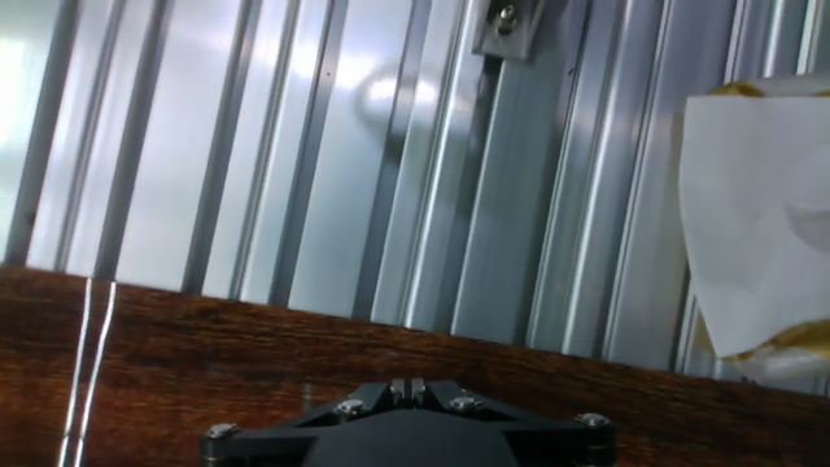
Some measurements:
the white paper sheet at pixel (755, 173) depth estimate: 265mm
